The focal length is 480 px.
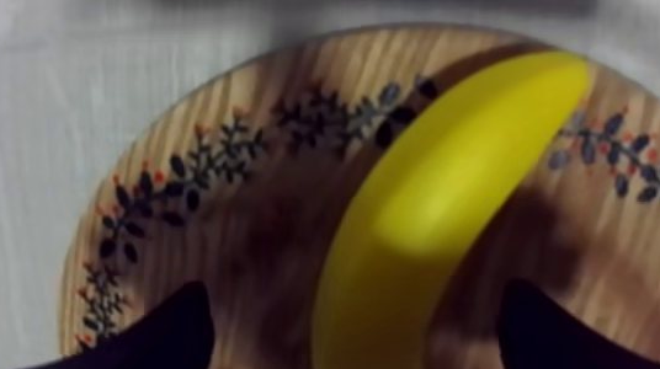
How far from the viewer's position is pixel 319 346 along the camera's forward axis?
126mm

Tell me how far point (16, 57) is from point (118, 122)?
6.0 cm

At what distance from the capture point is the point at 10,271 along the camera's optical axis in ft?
0.60

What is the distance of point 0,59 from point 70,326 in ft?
0.37

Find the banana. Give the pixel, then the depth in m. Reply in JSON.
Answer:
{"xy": [440, 219], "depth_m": 0.106}

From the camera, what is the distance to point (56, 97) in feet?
0.53

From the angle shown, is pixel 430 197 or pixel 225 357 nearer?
pixel 430 197

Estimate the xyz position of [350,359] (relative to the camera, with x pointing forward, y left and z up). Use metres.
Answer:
(0.121, -0.005, -0.047)

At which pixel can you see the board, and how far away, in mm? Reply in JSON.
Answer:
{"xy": [193, 244], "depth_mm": 154}

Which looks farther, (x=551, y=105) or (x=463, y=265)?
(x=463, y=265)

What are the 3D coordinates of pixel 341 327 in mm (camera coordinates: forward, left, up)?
(118, -3, -37)

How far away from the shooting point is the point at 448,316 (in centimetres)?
15.2

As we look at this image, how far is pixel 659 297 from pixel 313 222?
0.12m

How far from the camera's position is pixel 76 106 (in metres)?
0.16

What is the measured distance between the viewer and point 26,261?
0.18m

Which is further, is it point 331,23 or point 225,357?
point 225,357

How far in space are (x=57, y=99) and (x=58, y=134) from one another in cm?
1.4

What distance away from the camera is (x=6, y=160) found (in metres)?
0.17

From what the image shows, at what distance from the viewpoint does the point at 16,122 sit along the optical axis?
0.542ft
